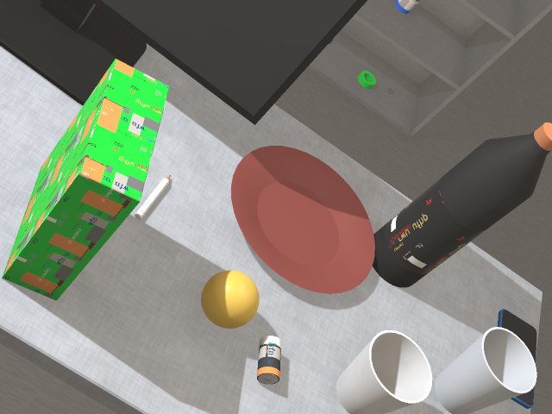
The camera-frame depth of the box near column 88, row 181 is 0.92 m.
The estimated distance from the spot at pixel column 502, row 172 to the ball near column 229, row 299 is 0.36 m.
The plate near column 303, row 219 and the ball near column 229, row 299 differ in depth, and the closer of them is the ball.
